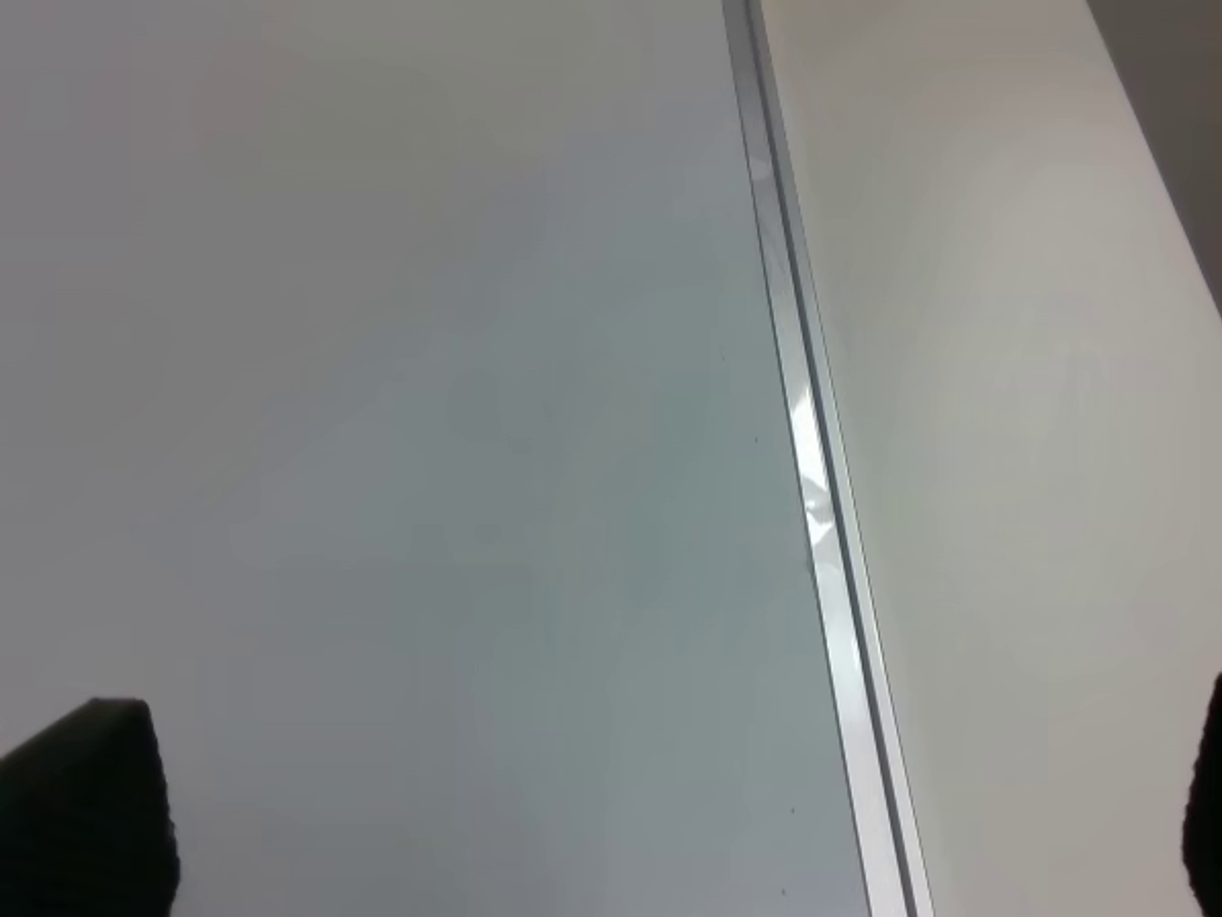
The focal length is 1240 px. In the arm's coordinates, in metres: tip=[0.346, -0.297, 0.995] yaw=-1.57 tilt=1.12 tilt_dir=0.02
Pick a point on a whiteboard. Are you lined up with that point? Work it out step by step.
Whiteboard: pixel (410, 512)
Where the gripper would land if it went straight down: below the image
Error right in the image ~ -0.087 m
Error up in the image ~ 0.220 m
Image right, in the arm's axes = (cos(yaw), sin(yaw)) = (cos(-1.57), sin(-1.57)) = (0.001, -1.000)
Image up, in the arm's axes = (-sin(yaw), cos(yaw)) = (1.000, 0.001)
Move = error right * image right + error up * image up = -0.087 * (0.001, -1.000) + 0.220 * (1.000, 0.001) = (0.220, 0.087) m
Target = tip + move = (0.346, -0.297) + (0.220, 0.087) = (0.566, -0.210) m
Length of the move = sqrt(0.220**2 + 0.087**2) = 0.237 m
Lined up (within 0.02 m)? 0.237 >= 0.02, so no
